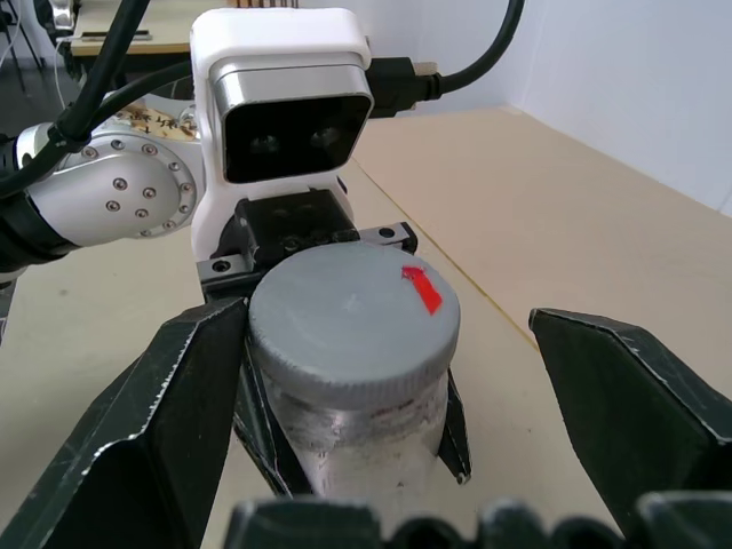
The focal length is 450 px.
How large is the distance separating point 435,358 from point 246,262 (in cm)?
7.1

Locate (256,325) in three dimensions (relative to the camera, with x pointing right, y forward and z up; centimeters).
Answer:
(-2.2, 9.6, -1.1)

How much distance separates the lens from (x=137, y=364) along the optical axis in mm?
66

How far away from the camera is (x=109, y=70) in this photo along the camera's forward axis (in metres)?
0.119

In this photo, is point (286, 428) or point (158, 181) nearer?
point (286, 428)

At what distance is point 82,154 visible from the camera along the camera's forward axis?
7.34 inches

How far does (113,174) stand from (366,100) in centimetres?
12.7

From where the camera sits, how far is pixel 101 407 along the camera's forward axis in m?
0.060

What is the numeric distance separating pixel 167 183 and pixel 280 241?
94 mm

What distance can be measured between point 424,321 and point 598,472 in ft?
0.136

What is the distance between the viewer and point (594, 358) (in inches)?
3.10

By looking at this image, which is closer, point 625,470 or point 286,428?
point 625,470

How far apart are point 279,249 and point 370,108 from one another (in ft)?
0.157

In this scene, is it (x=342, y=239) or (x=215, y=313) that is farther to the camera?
(x=342, y=239)

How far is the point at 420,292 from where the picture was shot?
0.342ft

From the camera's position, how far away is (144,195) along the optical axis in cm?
19.9

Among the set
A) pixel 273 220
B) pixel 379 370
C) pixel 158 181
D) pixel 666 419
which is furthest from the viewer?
pixel 158 181

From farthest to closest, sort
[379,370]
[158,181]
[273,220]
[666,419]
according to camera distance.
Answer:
[158,181], [273,220], [379,370], [666,419]

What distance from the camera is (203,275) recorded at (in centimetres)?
13.3

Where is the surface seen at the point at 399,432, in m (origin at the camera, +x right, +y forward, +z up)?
(0.008, 0.097, -0.034)

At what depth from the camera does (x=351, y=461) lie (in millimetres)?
98

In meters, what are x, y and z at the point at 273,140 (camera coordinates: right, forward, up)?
(-0.023, 0.122, 0.036)
